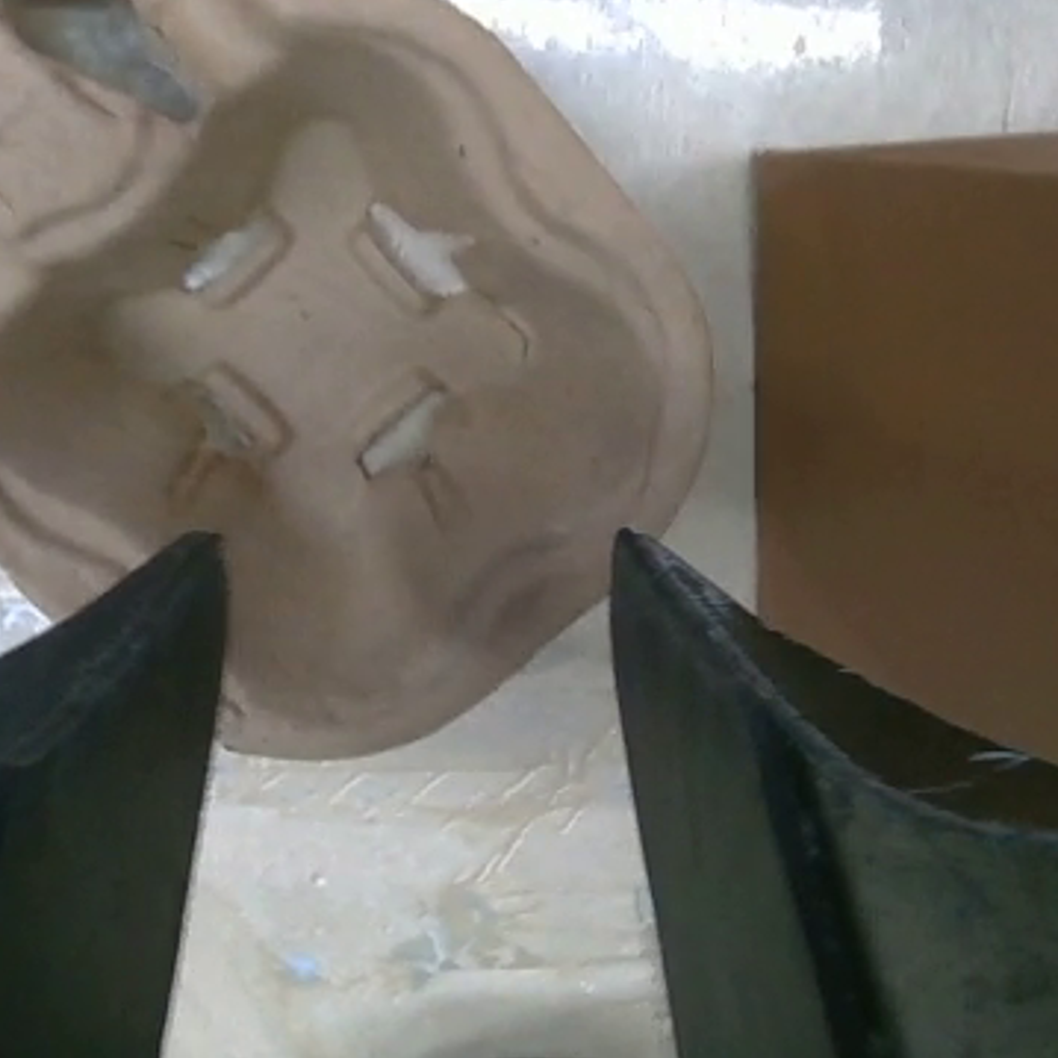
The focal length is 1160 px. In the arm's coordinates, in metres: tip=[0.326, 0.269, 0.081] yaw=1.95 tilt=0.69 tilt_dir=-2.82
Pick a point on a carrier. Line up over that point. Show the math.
Carrier: pixel (316, 346)
Spot straight below the gripper: (402, 450)
Error right in the image ≈ -0.015 m
Error up in the image ≈ 0.019 m
Image right, in the arm's axes = (cos(yaw), sin(yaw)) = (cos(1.95), sin(1.95)) = (-0.370, 0.929)
Image up, in the arm's axes = (-sin(yaw), cos(yaw)) = (-0.929, -0.370)
Move = error right × image right + error up × image up = -0.015 × (-0.370, 0.929) + 0.019 × (-0.929, -0.370) = (-0.012, -0.021) m
New position = tip + move = (0.326, 0.269) + (-0.012, -0.021) = (0.314, 0.248) m
Distance to move = √((-0.012)² + (-0.021)²) = 0.024 m
Lined up before the move (within 0.02 m)? 0.024 ≥ 0.02, so no
